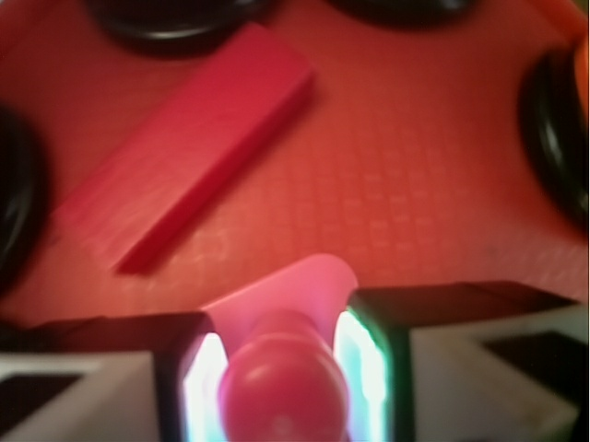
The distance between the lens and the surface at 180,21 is 0.11 meters.
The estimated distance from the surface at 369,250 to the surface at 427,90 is 0.07 meters.
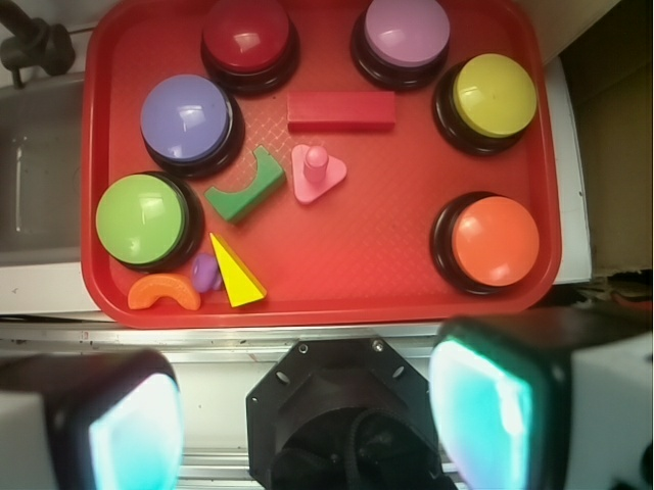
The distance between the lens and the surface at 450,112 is 0.28 meters.
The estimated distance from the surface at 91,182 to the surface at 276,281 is 0.18 meters.
